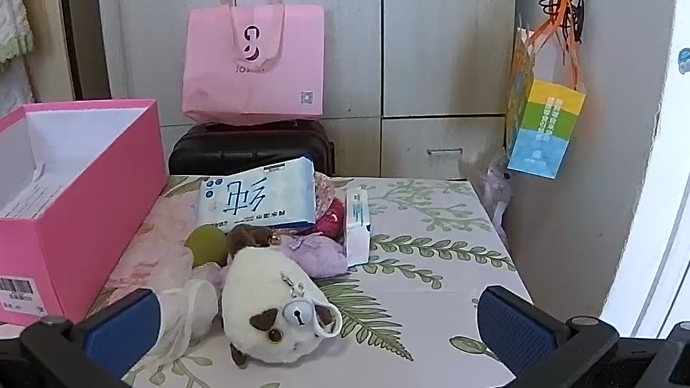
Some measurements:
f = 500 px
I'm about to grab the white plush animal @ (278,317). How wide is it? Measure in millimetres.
74 millimetres
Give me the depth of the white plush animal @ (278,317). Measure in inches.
12.5 inches
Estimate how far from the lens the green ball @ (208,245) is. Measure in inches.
16.8 inches
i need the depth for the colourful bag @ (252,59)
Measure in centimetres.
106.2 centimetres
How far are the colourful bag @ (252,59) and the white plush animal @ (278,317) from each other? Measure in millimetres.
833 millimetres
